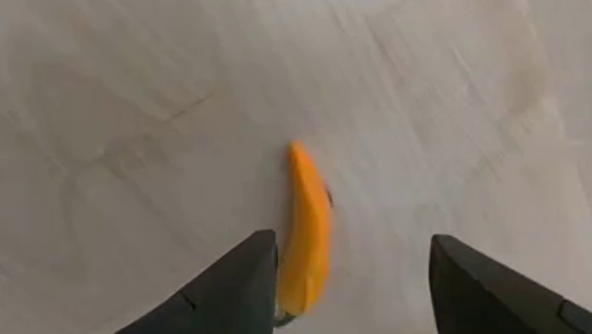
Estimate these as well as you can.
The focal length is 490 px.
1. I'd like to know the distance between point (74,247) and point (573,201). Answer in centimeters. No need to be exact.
17
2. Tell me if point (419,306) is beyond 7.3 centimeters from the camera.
yes
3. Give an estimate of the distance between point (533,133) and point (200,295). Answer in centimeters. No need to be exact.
13
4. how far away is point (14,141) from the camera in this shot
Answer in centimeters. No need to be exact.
13
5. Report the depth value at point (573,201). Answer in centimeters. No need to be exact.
17
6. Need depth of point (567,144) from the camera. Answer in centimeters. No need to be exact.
16
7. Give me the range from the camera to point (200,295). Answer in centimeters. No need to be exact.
7
